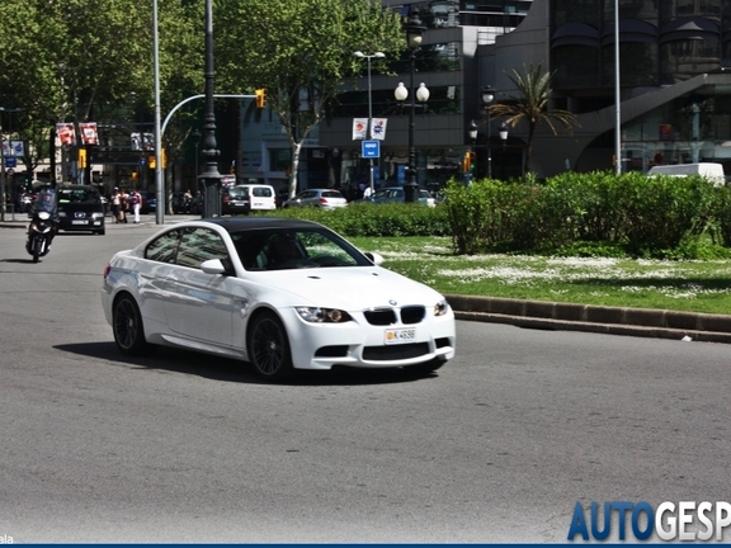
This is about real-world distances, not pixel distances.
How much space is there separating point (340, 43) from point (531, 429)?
2546 inches

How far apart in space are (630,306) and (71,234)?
114 feet

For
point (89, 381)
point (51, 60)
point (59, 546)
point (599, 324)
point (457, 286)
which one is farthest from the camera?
point (51, 60)

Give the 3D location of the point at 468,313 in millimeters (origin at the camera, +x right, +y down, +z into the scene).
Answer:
(1368, 529, 17070)

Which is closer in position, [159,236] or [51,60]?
[159,236]

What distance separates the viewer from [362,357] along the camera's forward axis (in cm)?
1098

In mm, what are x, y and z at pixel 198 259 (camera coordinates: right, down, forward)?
(-1602, -140, 12400)

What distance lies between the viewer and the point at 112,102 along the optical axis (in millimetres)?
76027

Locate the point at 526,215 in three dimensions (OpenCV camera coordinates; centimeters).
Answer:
(313, -115, 2514)

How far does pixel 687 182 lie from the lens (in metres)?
24.0

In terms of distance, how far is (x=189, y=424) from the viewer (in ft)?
30.7

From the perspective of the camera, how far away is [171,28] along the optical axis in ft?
230

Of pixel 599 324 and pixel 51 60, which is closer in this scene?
pixel 599 324

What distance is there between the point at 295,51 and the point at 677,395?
2448 inches

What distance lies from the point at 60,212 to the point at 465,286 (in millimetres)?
29610

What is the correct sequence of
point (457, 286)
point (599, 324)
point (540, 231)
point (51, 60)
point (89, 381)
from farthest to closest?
1. point (51, 60)
2. point (540, 231)
3. point (457, 286)
4. point (599, 324)
5. point (89, 381)

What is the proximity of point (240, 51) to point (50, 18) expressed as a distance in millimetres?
12599

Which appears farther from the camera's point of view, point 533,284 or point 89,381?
point 533,284

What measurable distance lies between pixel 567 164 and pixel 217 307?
195 feet

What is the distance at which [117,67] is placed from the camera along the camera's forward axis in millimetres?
64637

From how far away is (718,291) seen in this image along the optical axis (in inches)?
679

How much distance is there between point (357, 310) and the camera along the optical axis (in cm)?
1096

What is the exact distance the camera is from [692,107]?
70958mm
